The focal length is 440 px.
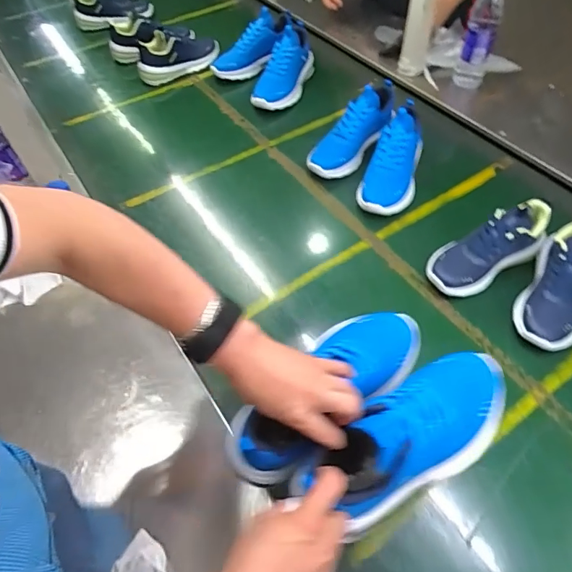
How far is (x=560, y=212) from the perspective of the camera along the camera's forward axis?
0.822 meters

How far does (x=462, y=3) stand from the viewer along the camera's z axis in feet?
3.319

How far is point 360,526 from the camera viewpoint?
1.374 ft

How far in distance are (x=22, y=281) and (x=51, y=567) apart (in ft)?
1.404

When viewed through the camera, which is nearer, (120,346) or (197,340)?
(197,340)

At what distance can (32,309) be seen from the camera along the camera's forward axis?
69.3 centimetres

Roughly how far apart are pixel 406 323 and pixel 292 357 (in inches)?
7.05

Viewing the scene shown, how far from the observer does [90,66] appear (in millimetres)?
1169

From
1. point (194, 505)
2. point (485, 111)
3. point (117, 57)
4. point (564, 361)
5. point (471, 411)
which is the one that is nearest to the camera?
point (471, 411)

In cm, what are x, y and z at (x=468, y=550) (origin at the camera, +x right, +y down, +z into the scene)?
(21.6, 31.1, 53.9)

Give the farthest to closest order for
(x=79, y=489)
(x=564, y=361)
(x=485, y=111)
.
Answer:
(x=485, y=111) > (x=564, y=361) > (x=79, y=489)

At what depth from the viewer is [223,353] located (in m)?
0.380

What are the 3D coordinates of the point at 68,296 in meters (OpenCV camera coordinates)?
(-0.345, 0.016, 0.700)

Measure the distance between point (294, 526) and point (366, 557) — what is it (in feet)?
0.828

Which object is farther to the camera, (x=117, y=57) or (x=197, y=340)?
(x=117, y=57)

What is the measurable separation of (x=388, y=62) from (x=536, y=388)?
82.3cm

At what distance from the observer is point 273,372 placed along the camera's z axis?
0.391 m

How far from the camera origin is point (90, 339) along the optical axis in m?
0.671

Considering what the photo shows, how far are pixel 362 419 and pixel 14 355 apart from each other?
1.798 feet

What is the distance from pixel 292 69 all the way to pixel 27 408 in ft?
2.788

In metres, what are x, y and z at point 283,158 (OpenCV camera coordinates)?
(-0.005, -0.268, 0.901)

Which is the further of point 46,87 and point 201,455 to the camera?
point 46,87

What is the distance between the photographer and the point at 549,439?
59.5 cm
